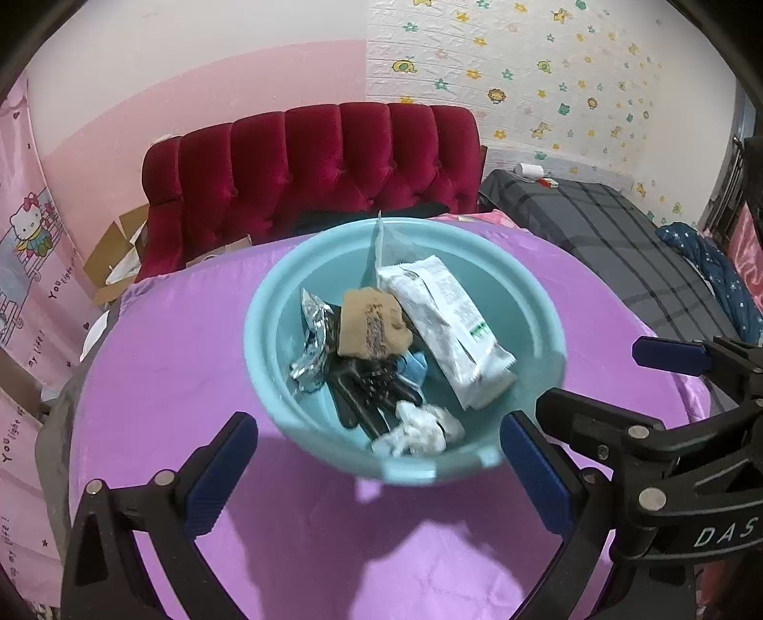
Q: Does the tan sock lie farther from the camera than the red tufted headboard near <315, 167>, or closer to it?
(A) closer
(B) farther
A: A
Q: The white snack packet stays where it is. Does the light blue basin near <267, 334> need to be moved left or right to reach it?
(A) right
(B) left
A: A
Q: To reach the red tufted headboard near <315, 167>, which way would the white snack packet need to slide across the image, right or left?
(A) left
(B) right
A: A
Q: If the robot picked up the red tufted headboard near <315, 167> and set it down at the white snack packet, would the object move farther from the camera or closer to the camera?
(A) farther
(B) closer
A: B
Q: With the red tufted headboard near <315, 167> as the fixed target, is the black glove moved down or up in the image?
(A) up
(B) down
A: A
